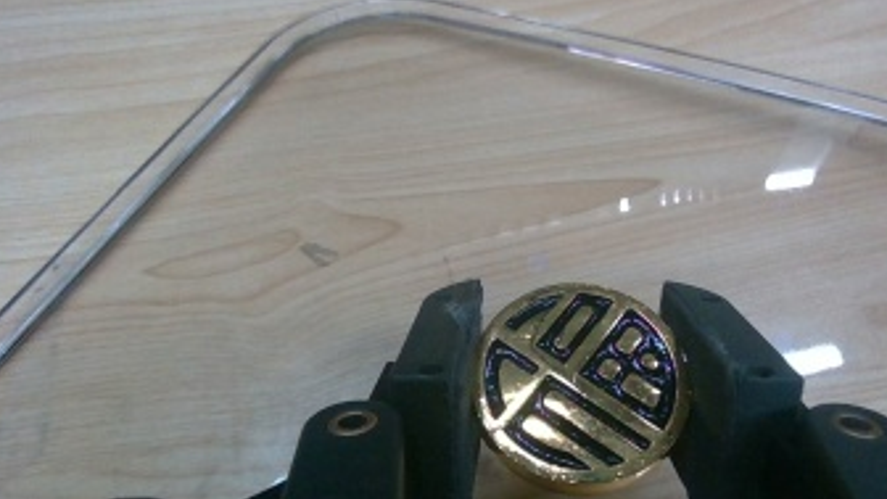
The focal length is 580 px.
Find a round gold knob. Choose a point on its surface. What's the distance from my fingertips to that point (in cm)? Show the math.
Where the fingertips would meet: at (566, 350), depth: about 11.4 cm
Round gold knob: at (582, 397), depth: about 7.7 cm
Ahead = object depth - fingertip depth = 7.7 - 11.4 = -3.7 cm
Right of the fingertips: about -0.1 cm
Down from the fingertips: about 0.4 cm
Straight-line distance = sqrt(ahead^2 + right^2 + down^2) = sqrt((-3.7)^2 + (-0.1)^2 + 0.4^2) = 3.7 cm
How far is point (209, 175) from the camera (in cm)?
15.8
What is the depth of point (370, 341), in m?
0.13
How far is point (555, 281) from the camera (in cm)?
14.3
